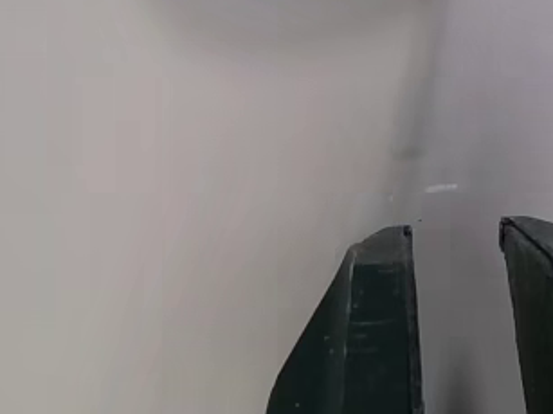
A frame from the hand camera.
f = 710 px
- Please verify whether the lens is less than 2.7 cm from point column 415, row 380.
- No.
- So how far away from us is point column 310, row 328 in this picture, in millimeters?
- 78 mm from the camera.
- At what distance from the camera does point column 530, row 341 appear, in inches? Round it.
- The depth is 3 in.
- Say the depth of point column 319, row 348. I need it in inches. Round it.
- It's roughly 3 in from the lens.
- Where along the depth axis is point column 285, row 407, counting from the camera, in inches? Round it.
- The camera is 3 in from point column 285, row 407.
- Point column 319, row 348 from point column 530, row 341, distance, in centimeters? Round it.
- Just about 3 cm.
